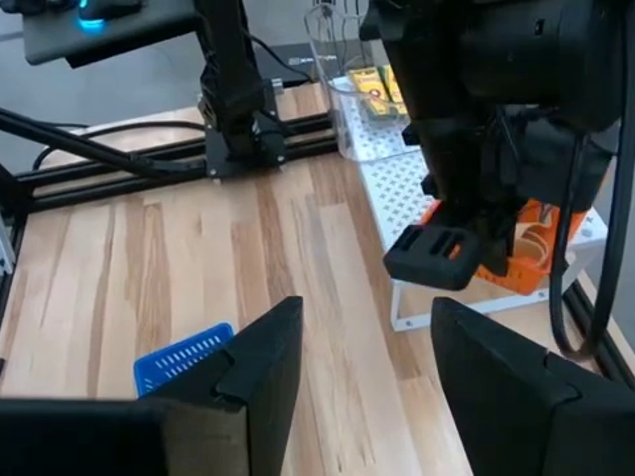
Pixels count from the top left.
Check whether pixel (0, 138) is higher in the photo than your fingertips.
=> yes
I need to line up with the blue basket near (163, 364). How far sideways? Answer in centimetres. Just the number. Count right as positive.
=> -19.7
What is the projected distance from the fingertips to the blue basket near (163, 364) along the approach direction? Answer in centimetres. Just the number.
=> 30.5
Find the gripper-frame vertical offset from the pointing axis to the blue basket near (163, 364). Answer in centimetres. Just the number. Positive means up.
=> -24.2
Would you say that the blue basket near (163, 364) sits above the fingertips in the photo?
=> no
